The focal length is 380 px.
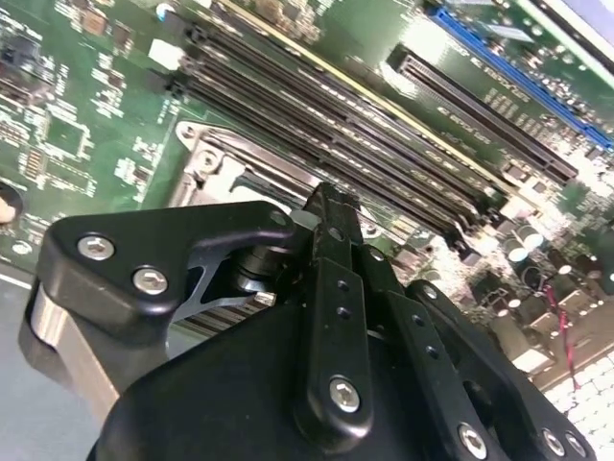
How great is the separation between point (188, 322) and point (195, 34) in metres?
0.153

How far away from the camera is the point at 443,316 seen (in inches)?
4.19

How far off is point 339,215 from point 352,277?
0.140 feet

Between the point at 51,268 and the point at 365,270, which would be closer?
the point at 51,268

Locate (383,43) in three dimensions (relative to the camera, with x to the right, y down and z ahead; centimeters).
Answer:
(2.9, -6.8, 13.9)

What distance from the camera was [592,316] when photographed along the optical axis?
0.612 feet

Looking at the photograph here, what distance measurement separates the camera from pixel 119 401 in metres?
0.054

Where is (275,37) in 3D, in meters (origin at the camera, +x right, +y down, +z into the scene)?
(-0.010, -0.068, 0.135)

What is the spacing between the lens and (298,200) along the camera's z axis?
170 millimetres

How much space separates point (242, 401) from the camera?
61 mm

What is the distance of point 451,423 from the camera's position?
6.5 cm

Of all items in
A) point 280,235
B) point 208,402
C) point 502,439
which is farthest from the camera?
point 280,235

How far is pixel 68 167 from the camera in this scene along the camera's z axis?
0.556 ft

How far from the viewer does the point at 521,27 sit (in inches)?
3.24

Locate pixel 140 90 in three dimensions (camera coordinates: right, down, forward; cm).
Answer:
(-6.5, -5.5, 15.0)

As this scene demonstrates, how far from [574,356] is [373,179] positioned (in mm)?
135

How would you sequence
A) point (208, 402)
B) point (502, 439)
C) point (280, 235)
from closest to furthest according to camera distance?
point (208, 402) → point (502, 439) → point (280, 235)

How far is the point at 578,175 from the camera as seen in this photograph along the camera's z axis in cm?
16.6

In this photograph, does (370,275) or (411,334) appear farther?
(370,275)

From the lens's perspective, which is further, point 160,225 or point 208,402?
point 160,225

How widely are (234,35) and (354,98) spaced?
0.163ft

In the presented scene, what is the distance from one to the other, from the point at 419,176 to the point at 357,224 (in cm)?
4.7

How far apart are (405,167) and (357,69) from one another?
0.046 meters
